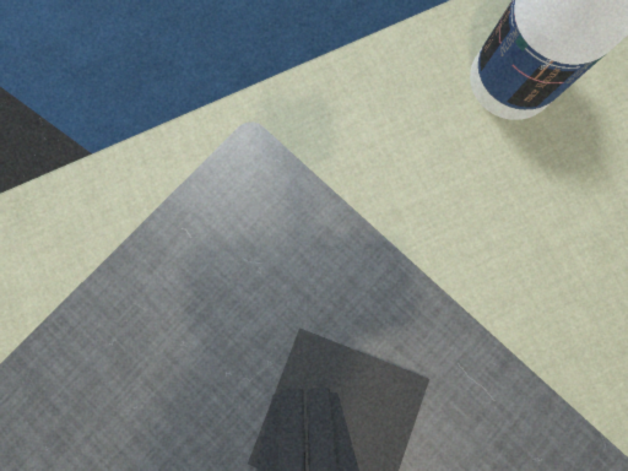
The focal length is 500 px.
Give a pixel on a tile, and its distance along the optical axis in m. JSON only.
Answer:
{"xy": [363, 394], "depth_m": 0.277}

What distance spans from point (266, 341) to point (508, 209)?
0.526ft

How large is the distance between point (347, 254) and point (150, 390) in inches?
5.28

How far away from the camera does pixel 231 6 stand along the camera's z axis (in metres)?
0.734

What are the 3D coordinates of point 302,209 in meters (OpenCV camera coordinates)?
(-0.007, -0.015, 0.296)

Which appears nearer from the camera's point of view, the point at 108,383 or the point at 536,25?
the point at 536,25

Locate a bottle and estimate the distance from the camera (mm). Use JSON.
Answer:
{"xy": [543, 52], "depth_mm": 236}

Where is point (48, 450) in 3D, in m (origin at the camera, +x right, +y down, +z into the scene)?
(-0.145, 0.117, 0.274)

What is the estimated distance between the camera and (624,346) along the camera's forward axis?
0.285 m

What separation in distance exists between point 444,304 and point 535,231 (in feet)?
0.228

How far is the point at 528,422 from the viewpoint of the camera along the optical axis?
278mm

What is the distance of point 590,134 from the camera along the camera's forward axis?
30.4 centimetres

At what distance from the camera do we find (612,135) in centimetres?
30.4

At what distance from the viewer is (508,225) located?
295 mm

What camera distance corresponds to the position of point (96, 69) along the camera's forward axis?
732 mm

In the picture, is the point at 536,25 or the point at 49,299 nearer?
the point at 536,25

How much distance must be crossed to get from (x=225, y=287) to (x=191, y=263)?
0.079 feet

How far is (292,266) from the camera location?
0.290 metres
